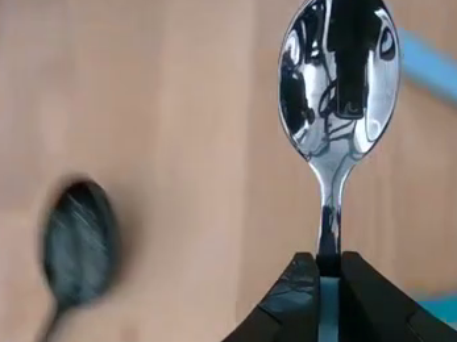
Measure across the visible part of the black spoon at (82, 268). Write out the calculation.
Real size ≈ 3.2 cm
Endpoints: (44, 266), (115, 271)
Apparent size = √((115 − 44)² + (271 − 266)²) = 71 px
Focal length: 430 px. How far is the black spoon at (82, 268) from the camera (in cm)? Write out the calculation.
Depth = focal length × real size ÷ apparent size = 430 × 3.2 ÷ 71 = 19.4 cm
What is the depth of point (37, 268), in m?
0.210
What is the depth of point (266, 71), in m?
0.206
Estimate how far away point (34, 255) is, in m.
0.211
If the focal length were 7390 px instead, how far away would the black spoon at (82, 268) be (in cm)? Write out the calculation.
Depth = focal length × real size ÷ apparent size = 7390 × 3.2 ÷ 71 = 333.1 cm
